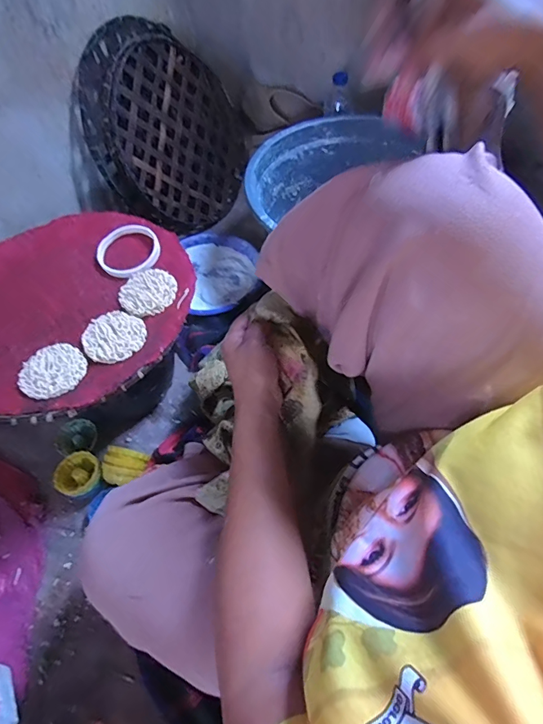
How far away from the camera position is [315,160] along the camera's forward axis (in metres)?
0.907

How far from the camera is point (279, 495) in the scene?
0.371 metres

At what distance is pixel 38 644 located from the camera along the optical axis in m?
0.539

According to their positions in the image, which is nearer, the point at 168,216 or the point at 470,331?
the point at 470,331

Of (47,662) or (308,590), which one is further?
(47,662)

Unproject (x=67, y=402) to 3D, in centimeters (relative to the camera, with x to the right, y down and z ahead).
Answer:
(-23.3, 4.7, 48.5)

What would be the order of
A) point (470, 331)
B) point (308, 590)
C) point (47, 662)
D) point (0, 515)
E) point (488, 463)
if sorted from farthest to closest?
1. point (0, 515)
2. point (47, 662)
3. point (308, 590)
4. point (470, 331)
5. point (488, 463)

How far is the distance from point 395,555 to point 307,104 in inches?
44.97

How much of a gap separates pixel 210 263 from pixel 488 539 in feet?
2.537

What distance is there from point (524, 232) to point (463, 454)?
0.491ft

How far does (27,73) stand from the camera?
658 mm

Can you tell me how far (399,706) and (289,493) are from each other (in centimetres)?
19.6

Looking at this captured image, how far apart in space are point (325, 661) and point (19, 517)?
21.92 inches

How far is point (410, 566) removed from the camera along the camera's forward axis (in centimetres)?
24.6

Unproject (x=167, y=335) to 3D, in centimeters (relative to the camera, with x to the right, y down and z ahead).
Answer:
(-13.0, -3.4, 53.4)

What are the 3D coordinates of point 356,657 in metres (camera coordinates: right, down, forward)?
(0.044, 0.153, 0.220)

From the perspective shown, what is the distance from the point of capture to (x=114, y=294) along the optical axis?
577mm

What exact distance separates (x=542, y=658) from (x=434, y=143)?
0.364 metres

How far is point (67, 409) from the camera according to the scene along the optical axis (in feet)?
1.569

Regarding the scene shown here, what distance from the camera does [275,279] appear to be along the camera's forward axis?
44.2 centimetres

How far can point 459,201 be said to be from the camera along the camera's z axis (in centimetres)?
25.6

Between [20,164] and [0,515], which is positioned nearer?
[0,515]

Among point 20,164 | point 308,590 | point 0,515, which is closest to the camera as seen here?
point 308,590
